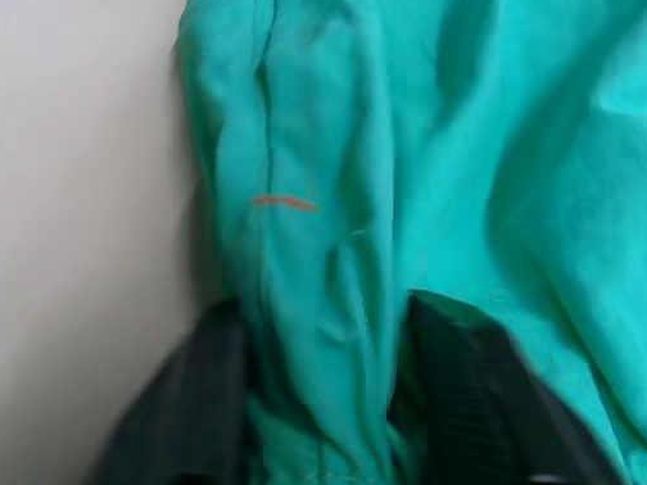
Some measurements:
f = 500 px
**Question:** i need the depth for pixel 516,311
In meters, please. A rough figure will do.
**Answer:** 0.10 m, roughly.

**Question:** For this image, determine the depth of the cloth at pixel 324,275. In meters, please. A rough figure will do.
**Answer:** Maybe 0.08 m.

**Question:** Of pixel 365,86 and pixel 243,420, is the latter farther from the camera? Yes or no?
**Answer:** no

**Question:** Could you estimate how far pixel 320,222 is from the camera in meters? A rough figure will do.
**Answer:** Close to 0.09 m.

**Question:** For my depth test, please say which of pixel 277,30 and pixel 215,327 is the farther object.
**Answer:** Pixel 277,30 is further away.

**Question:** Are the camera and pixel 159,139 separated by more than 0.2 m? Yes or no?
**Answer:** no

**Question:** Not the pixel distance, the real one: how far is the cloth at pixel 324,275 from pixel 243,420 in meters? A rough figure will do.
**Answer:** Close to 0.03 m.

